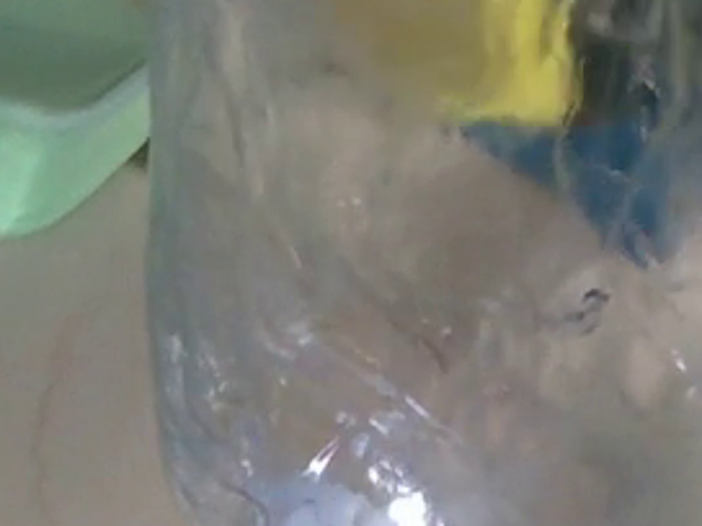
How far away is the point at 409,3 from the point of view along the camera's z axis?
0.066 meters

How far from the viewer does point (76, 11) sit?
2.372 feet

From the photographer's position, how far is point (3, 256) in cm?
63.6

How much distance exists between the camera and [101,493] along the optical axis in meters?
0.517

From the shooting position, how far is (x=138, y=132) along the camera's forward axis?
2.463ft

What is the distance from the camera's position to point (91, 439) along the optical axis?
1.782ft

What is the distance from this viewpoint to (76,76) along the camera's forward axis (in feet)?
2.158
